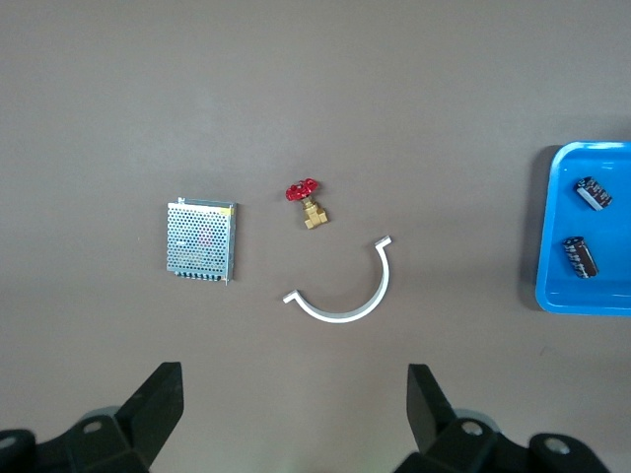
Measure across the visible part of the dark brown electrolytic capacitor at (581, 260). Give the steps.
Real size ≈ 6.6 cm
Endpoints: (571, 238), (589, 277)
Size in pixels = √((589 - 571)² + (277 - 238)²) = 43 px
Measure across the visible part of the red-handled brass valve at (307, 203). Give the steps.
Real size ≈ 7.2 cm
Endpoints: (298, 182), (317, 225)
Size in pixels = √((317 - 298)² + (225 - 182)²) = 47 px
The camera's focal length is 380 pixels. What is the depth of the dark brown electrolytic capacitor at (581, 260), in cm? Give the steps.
Distance = focal length · real size / size in pixels = 380 · 6.6 / 43 = 58.3 cm
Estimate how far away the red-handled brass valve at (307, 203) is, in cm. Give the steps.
Distance = focal length · real size / size in pixels = 380 · 7.2 / 47 = 58.2 cm
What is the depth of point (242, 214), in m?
0.626
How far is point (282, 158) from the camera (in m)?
0.608
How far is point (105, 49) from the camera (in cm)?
59.5
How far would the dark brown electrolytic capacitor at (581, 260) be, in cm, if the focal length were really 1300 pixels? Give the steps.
Distance = focal length · real size / size in pixels = 1300 · 6.6 / 43 = 199.5 cm
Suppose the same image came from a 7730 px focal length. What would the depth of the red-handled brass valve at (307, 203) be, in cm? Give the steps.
Distance = focal length · real size / size in pixels = 7730 · 7.2 / 47 = 1184.2 cm
